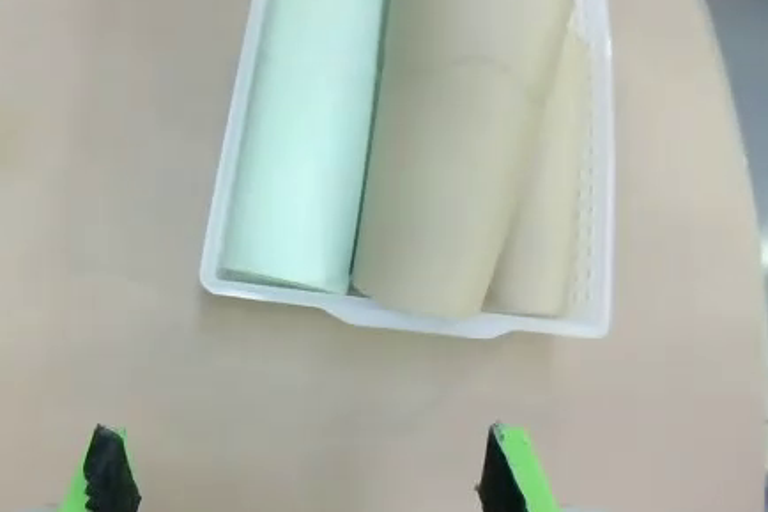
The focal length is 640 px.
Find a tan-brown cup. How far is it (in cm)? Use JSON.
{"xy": [476, 22], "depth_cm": 25.2}
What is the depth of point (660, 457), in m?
0.370
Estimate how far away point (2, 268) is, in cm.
34.2
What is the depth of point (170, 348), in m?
0.345
